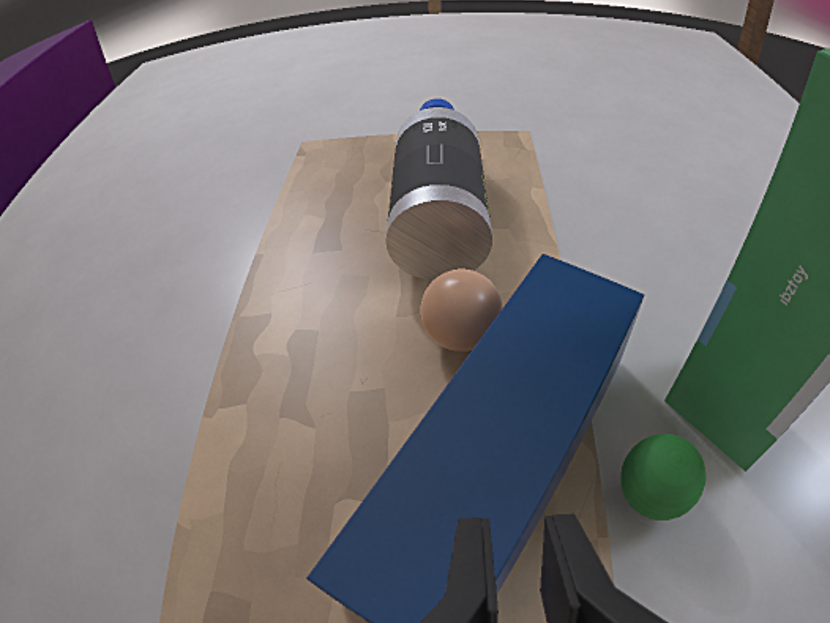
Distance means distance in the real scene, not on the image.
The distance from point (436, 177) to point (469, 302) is 0.084 m.
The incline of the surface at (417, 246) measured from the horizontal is 90°.
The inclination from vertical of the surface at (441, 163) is 85°.
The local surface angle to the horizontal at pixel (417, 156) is 23°.
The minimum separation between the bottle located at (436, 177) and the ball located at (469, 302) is 0.024 m.
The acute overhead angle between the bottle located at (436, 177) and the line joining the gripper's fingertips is 88°.
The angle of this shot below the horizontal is 48°.
